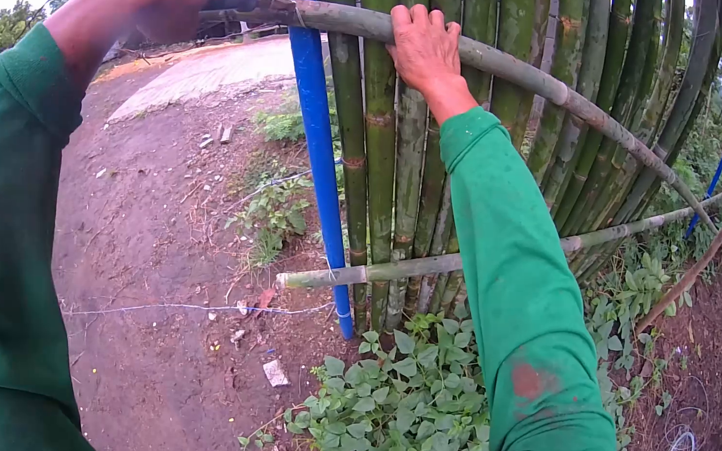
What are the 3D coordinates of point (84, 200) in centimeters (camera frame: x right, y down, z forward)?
(-242.3, -23.1, 178.4)

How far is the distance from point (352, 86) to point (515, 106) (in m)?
0.30

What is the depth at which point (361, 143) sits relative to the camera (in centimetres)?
54.3

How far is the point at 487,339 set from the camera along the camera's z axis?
0.23 meters

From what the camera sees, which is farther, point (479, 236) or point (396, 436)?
point (396, 436)

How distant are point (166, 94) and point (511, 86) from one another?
13.563 ft

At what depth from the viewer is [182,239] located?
1638mm

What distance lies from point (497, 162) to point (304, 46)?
314mm

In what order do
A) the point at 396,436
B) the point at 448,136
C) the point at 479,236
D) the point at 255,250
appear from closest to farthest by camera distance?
the point at 479,236 → the point at 448,136 → the point at 396,436 → the point at 255,250

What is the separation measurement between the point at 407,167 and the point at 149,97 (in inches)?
165.18

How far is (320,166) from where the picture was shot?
0.56 meters

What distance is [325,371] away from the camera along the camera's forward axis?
1076 mm

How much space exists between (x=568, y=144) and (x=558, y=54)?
0.25 m

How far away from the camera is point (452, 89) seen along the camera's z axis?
0.30 m

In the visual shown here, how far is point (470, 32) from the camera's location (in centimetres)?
35.8

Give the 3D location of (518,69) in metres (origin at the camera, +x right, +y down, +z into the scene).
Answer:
(0.242, -0.231, 0.358)

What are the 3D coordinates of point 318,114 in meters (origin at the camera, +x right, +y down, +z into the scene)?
(-0.067, -0.185, 0.470)

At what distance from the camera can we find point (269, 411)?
1092 mm

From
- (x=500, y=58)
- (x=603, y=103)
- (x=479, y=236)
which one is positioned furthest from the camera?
(x=603, y=103)

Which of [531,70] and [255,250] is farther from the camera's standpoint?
[255,250]

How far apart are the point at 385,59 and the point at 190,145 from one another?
243.6cm

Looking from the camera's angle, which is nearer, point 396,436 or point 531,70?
point 531,70

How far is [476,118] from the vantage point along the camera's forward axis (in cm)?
27.6
